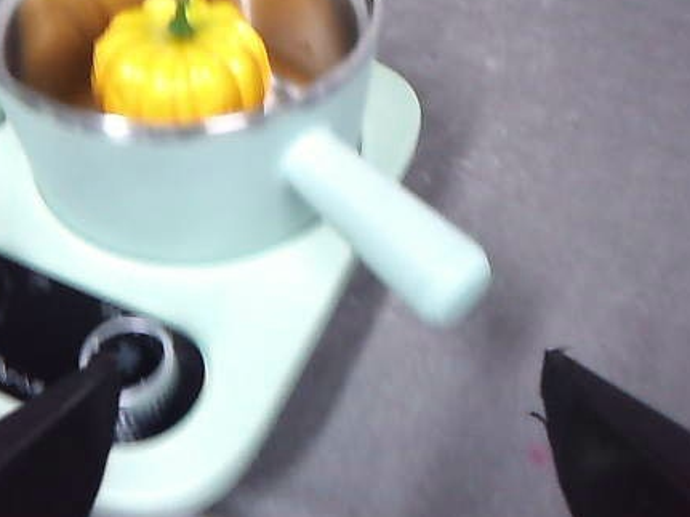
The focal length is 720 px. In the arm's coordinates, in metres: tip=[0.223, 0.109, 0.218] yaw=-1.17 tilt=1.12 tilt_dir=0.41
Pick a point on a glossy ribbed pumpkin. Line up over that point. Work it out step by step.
Glossy ribbed pumpkin: pixel (180, 60)
Spot straight below the gripper: below the image
Error right in the image ≈ -0.067 m
Error up in the image ≈ 0.198 m
Image right, in the arm's axes = (cos(yaw), sin(yaw)) = (cos(-1.17), sin(-1.17)) = (0.390, -0.921)
Image up, in the arm's axes = (-sin(yaw), cos(yaw)) = (0.921, 0.390)
Move = error right × image right + error up × image up = -0.067 × (0.390, -0.921) + 0.198 × (0.921, 0.390) = (0.156, 0.139) m
Goal = tip + move = (0.223, 0.109) + (0.156, 0.139) = (0.379, 0.248) m
Length of the move = √(0.156² + 0.139²) = 0.209 m
Already lined up (within 0.02 m)? 0.209 ≥ 0.02, so no
